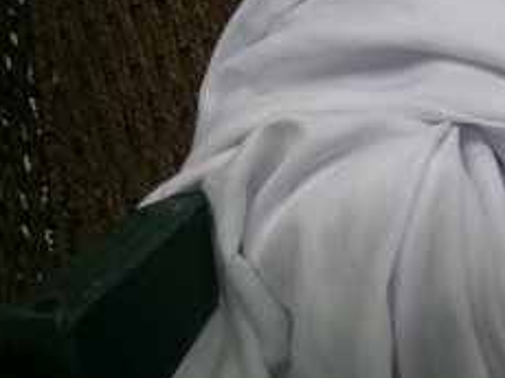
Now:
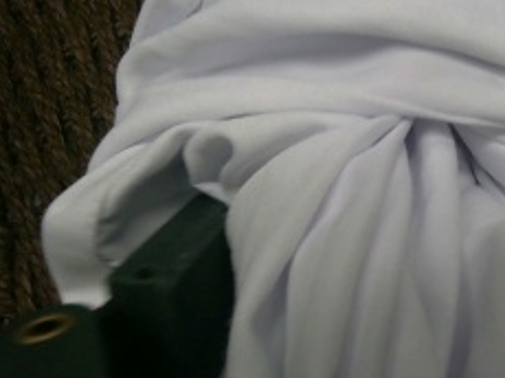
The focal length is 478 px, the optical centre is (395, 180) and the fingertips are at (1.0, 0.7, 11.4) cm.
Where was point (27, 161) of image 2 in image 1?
[92, 154]
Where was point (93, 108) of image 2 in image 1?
[155, 110]
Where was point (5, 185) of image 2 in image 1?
[69, 175]
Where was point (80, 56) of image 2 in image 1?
[144, 63]
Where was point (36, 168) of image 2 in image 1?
[99, 160]
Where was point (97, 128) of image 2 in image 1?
[158, 128]
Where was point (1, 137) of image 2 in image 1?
[68, 131]
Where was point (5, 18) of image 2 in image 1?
[77, 26]
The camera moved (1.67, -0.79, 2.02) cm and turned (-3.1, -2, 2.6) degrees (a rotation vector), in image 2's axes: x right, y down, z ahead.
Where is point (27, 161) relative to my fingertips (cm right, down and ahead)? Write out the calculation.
Same point in image 1: (92, 154)
Lens distortion: small
With the camera's turn undone = (92, 154) rotated by (3.1, 2, -2.6) degrees = (112, 142)
Shift in x = 112 - 27 = 85 px
Pixels from centre = 112 - 395 = -283 px
Depth = (focal length · move right - pixels from centre · move ahead) / shift = (478 · 1.67 - (-283) · 2.02) / 85 = (798.26 - (-571.66)) / 85 = 1369.92 / 85 = 16.1 cm
Right of the camera = (x - centre x) · depth / focal length = (27 - 395) · 16.1 / 478 = -12.4 cm
Down from the camera = (y - centre y) · depth / focal length = (161 - 180) · 16.1 / 478 = -0.6 cm
Offset = (right, down, depth) - fingertips = (-12.4, -0.6, 16.1) - (1.0, 0.7, 11.4) = (-13.4, -1.3, 4.7) cm
Is that point where the fingertips would close? no
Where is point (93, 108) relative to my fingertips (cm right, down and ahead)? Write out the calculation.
Same point in image 1: (155, 110)
Lens distortion: small
With the camera's turn undone = (155, 110) rotated by (3.1, 2, -2.6) degrees = (170, 95)
Shift in x = 170 - 93 = 77 px
Pixels from centre = 170 - 395 = -225 px
Depth = (focal length · move right - pixels from centre · move ahead) / shift = (478 · 1.67 - (-225) · 2.02) / 77 = (798.26 - (-454.5)) / 77 = 1252.76 / 77 = 16.3 cm
Right of the camera ≈ -10.5 cm
Down from the camera ≈ -2.5 cm
Offset = (right, down, depth) - fingertips = (-10.5, -2.5, 16.3) - (1.0, 0.7, 11.4) = (-11.5, -3.2, 4.9) cm
Is that point where the fingertips would close? no
